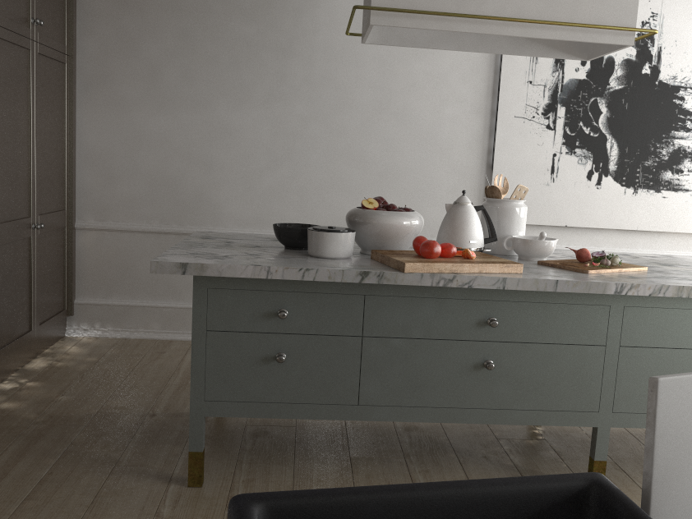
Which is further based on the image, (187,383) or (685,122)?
(685,122)

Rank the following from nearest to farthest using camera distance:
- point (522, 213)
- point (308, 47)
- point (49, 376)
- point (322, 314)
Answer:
point (322, 314) < point (522, 213) < point (49, 376) < point (308, 47)

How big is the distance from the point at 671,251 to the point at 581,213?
24.0 inches

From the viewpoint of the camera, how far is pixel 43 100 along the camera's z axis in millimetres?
3529

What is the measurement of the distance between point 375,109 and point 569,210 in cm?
123

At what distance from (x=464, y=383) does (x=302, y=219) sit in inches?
77.5

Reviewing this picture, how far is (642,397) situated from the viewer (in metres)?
2.32

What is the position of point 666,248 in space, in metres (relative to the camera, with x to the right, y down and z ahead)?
(1.87, -0.06, 4.18)

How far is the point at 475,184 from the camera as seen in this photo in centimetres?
407

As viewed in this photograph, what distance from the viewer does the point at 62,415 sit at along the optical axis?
2.84 metres

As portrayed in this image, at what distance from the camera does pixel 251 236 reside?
287 cm

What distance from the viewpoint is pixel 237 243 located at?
2.61 m

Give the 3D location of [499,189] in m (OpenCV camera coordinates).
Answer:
(0.57, -0.26, 2.68)

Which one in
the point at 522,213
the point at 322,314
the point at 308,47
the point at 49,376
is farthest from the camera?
the point at 308,47

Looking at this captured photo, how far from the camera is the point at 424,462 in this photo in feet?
8.38

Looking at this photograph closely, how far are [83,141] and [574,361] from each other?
9.34 feet

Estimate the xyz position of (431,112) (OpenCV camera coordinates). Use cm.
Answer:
(47, -81, 401)

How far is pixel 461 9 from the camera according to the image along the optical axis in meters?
2.39

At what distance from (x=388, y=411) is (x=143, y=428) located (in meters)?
1.02

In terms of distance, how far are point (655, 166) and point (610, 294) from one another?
83.3 inches

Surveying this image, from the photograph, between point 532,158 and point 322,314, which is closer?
point 322,314

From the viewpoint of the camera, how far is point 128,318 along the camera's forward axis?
13.3 feet

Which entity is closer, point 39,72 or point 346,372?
point 346,372
